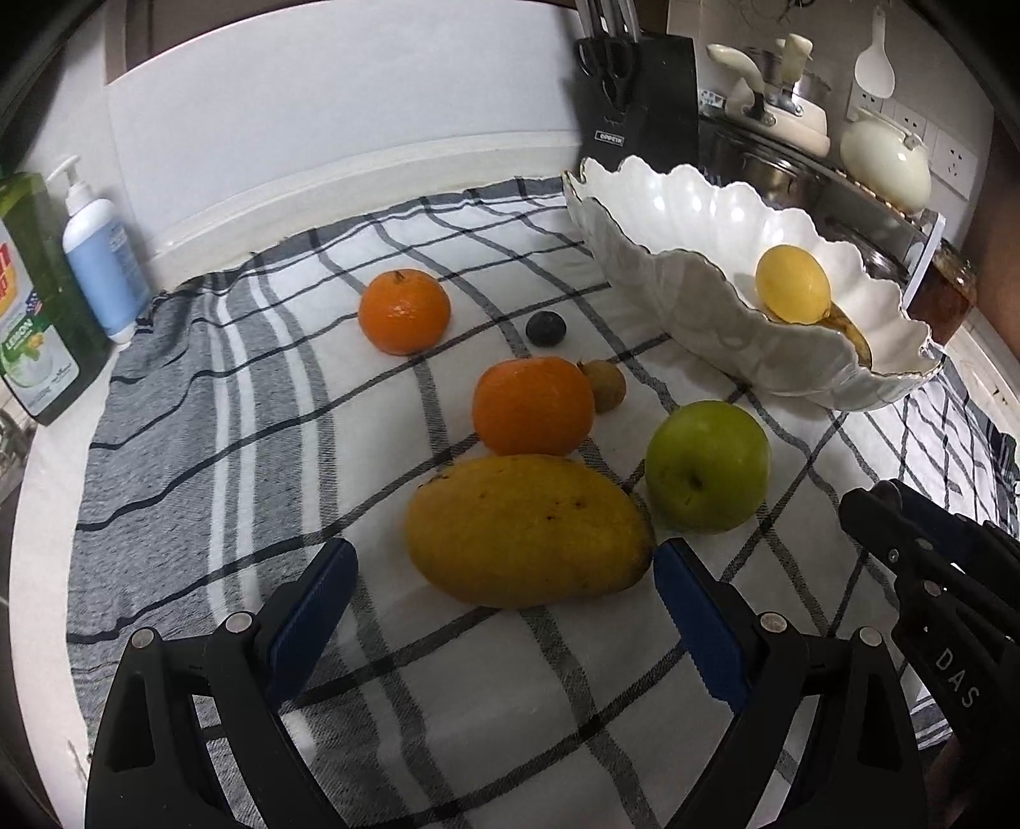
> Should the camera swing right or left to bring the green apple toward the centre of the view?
right
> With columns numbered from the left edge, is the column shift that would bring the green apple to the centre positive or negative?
negative
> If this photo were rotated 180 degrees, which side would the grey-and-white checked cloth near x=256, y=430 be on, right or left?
right
